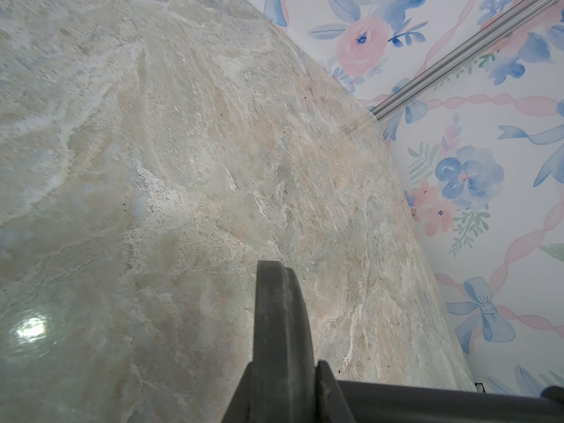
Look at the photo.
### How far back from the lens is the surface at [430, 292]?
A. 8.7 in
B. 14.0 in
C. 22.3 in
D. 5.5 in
C

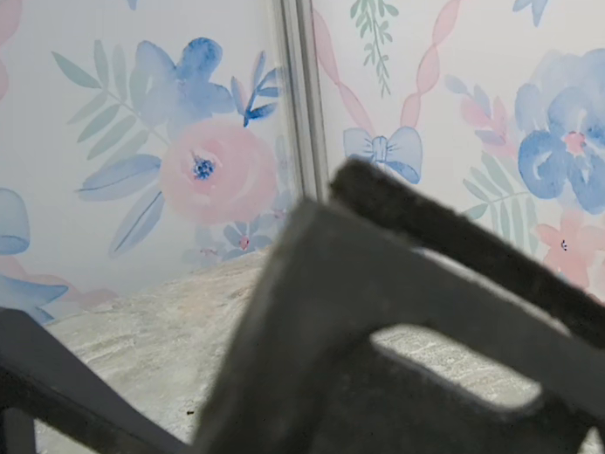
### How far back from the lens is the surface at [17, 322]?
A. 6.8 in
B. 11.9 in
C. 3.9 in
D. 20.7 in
A

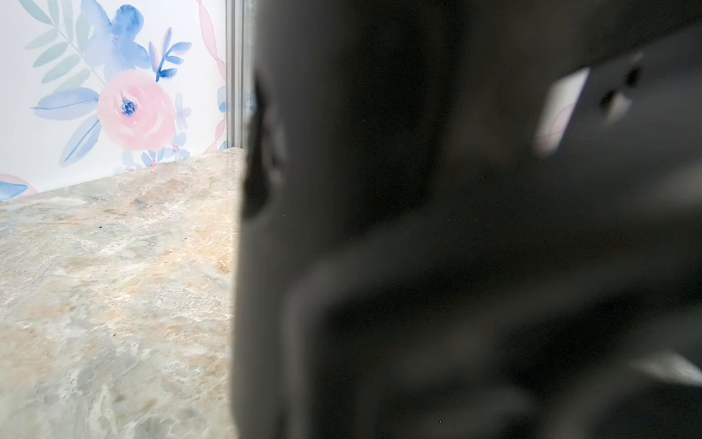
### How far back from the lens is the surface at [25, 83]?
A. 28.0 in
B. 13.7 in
B

